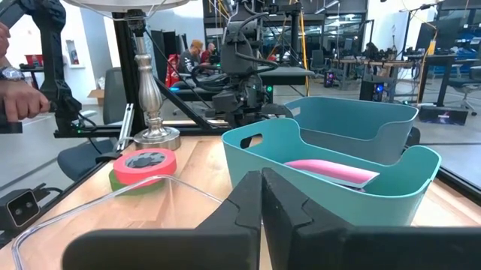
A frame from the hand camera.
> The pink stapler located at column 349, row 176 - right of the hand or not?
Yes.
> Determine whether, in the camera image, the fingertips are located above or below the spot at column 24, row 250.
The fingertips appear above the spot at column 24, row 250 in the camera image.
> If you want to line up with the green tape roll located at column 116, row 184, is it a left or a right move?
Left for the green tape roll located at column 116, row 184.
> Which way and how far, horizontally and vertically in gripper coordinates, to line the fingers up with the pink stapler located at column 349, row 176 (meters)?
Move 0.151m right and 0.122m down.
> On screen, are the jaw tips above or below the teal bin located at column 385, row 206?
In the image, the jaw tips are above the teal bin located at column 385, row 206.
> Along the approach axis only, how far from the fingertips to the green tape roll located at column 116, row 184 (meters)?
0.299m.
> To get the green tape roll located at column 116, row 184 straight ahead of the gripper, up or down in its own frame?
Shift down.
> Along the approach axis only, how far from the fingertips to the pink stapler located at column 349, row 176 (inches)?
About 8.4in.
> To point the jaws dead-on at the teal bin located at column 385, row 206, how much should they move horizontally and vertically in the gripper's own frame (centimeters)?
Move the gripper 12.1cm right and 7.9cm down.
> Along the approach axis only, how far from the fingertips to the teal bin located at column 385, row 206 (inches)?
I'd say 3.3in.
